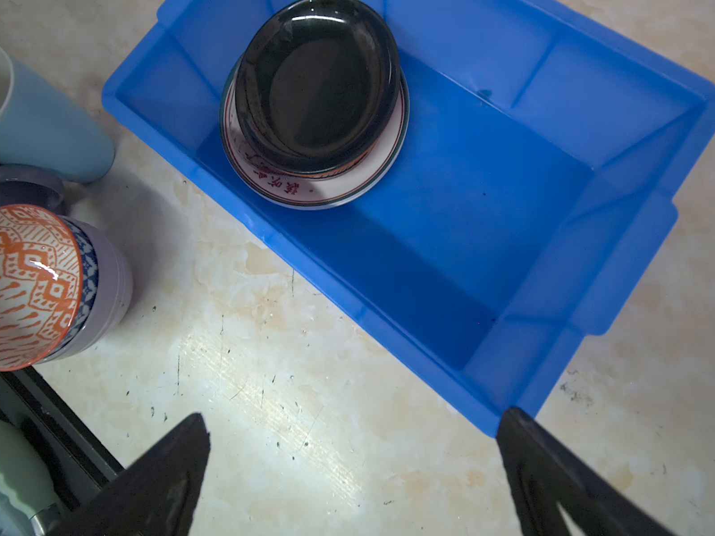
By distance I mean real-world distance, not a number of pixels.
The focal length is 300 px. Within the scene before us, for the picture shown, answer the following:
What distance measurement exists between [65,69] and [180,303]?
1.033 feet

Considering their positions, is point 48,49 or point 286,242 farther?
point 48,49

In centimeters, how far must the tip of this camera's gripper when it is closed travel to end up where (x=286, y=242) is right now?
12.2

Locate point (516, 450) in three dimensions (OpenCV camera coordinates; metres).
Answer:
(0.046, 0.049, 0.089)

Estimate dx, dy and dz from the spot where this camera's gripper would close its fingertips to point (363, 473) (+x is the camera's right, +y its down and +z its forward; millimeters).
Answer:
(7, 116, 166)

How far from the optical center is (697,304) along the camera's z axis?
25.7 centimetres

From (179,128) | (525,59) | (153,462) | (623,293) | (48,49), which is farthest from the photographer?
(48,49)

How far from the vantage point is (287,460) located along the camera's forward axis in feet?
0.882

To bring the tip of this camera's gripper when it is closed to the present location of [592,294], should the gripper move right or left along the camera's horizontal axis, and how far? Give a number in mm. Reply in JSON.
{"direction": "right", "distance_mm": 136}

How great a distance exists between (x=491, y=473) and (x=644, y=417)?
12.9 centimetres

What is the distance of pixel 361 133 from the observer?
0.249 meters

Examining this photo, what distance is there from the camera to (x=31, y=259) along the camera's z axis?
262mm

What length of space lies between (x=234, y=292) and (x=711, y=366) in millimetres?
412

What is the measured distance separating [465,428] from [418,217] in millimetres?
176

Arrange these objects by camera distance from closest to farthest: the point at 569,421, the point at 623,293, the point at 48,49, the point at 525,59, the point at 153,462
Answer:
the point at 153,462 → the point at 623,293 → the point at 525,59 → the point at 569,421 → the point at 48,49

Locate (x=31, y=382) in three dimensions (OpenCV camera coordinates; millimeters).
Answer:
(-322, 105, 297)

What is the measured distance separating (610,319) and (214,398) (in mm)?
308

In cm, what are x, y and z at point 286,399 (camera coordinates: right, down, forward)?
(-6.5, 11.1, 27.6)

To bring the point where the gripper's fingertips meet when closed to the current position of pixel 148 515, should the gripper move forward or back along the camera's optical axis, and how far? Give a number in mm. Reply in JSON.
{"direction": "back", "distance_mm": 25}

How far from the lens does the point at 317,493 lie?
0.864 ft

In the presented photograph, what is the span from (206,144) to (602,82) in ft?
1.148

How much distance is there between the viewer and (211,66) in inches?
10.76

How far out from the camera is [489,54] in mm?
248

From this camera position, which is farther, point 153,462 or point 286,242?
point 286,242

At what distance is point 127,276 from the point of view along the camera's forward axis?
0.886ft

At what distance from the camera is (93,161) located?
304 millimetres

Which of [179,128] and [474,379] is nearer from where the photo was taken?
[474,379]
